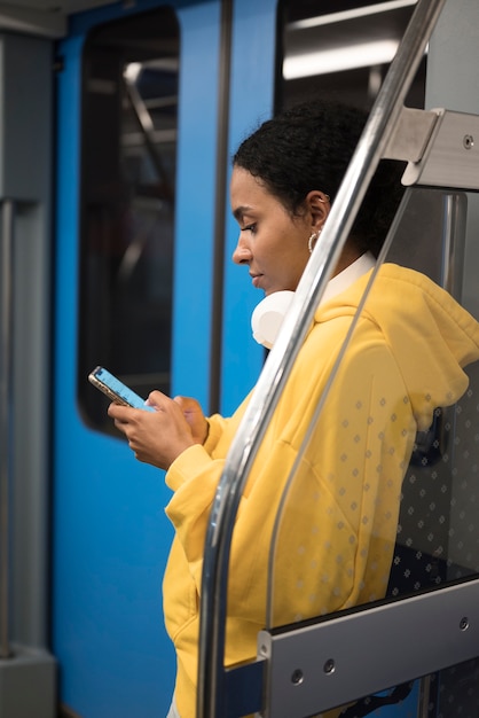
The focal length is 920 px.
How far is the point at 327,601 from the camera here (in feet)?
4.26

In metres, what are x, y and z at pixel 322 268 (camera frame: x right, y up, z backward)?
(0.10, 0.11, -1.13)

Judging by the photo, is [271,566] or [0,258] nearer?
[271,566]

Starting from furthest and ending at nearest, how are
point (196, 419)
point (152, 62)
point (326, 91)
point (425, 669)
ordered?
point (152, 62), point (326, 91), point (196, 419), point (425, 669)

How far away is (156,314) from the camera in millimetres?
8148

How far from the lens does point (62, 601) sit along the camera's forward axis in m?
3.30

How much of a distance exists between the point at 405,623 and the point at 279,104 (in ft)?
4.75

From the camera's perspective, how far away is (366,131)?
1.17 metres

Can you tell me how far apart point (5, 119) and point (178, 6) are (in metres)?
0.79

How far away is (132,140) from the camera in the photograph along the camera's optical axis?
6000mm

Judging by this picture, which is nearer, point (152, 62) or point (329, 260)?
point (329, 260)

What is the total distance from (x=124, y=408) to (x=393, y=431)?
1.50 ft

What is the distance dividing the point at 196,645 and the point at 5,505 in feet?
6.01

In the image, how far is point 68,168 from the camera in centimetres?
316

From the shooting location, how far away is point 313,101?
1.72 m

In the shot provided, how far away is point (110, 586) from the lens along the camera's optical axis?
302cm

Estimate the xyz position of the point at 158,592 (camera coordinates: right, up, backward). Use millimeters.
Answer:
(-245, -707, -2803)

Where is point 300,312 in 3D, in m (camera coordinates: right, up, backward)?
(0.07, 0.06, -1.12)

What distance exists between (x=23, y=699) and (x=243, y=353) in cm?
163

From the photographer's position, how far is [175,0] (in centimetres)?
263

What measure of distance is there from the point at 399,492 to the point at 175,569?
1.53ft

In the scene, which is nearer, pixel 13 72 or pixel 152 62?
pixel 13 72

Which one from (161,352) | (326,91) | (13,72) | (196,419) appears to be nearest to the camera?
(196,419)
